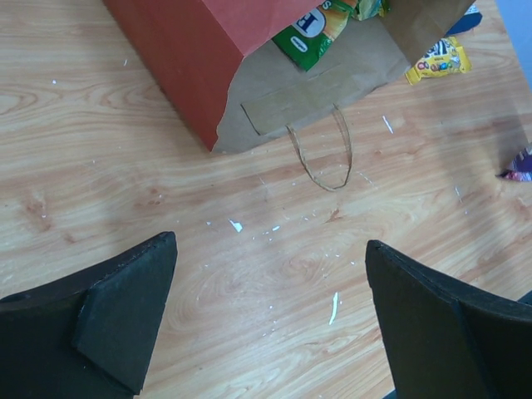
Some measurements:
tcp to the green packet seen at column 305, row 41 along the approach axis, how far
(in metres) 0.311 m
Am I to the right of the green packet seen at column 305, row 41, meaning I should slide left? No
